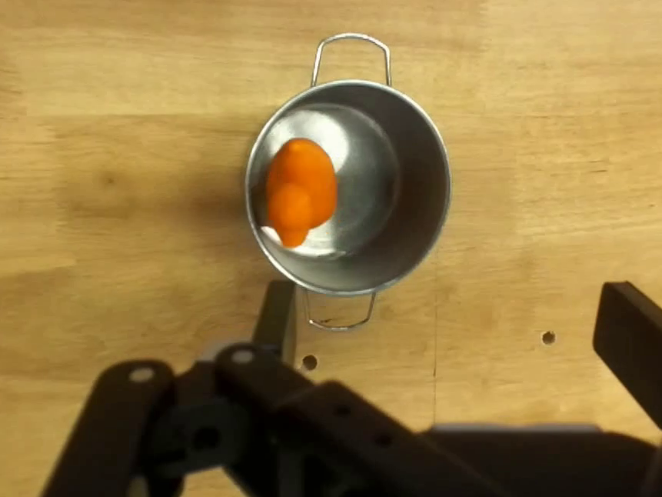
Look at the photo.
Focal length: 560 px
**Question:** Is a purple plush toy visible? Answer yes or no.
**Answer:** no

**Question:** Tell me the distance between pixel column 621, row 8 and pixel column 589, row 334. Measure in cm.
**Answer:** 20.3

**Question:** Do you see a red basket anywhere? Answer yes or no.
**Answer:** no

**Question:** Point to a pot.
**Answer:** column 417, row 192

